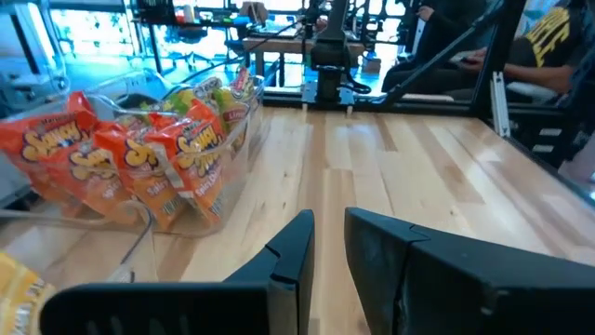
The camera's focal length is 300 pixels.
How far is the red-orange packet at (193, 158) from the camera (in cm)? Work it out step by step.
Physical size: about 12.0 cm
Edge pixels: (178, 122), (220, 220)
Apparent size = sqrt((220 - 178)^2 + (220 - 122)^2) = 107 px
Depth = focal length * physical size / apparent size = 300 * 12.0 / 107 = 33.6 cm
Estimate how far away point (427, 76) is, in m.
0.69
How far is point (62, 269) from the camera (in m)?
0.29
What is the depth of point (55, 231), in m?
0.34
